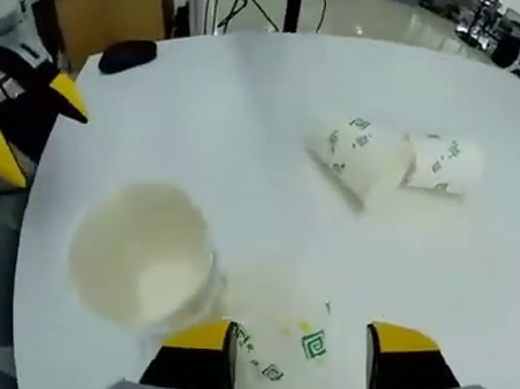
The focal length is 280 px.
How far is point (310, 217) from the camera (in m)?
0.250
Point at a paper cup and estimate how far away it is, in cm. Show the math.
Position in the image: (368, 155)
Edges: (336, 177), (384, 128)
Apparent size = √((384 − 336)² + (177 − 128)²) = 69 px
True size ≈ 6.3 cm
Distance from the camera = focal length × true size / apparent size = 280 × 6.3 / 69 = 25.6 cm
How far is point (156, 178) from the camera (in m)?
0.245
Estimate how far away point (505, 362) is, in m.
0.183
